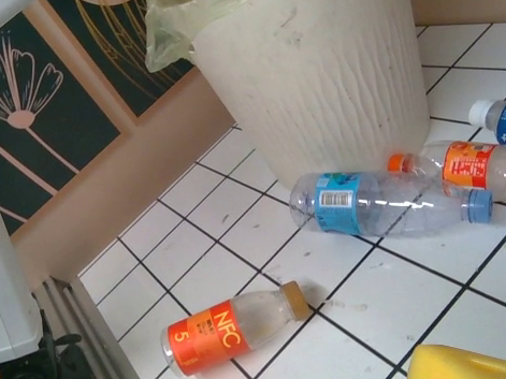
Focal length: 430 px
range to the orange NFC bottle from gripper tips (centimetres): 34.9
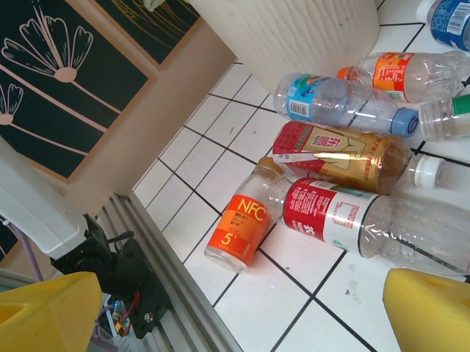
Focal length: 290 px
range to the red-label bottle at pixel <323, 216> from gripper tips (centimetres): 20.9
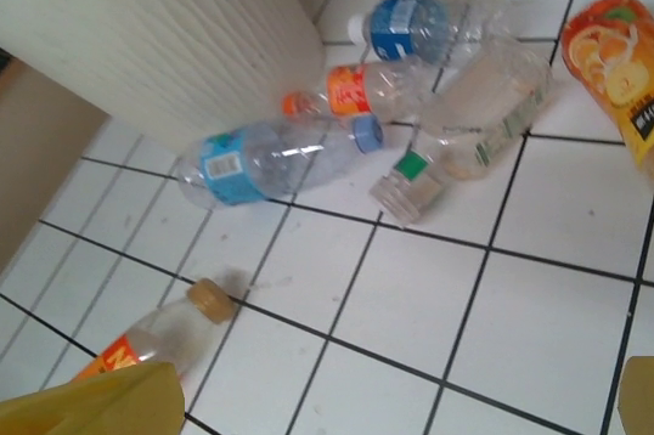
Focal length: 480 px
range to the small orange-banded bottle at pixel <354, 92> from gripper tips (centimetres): 34.8
